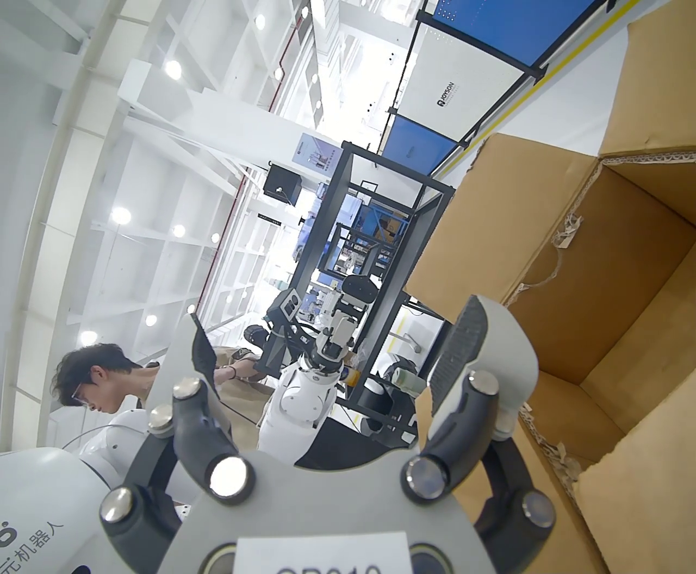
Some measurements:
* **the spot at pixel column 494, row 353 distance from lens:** 7.5 centimeters
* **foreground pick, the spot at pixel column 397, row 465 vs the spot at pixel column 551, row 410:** the spot at pixel column 397, row 465
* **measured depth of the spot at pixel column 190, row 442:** 6.5 centimeters
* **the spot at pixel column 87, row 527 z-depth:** 24.9 centimeters
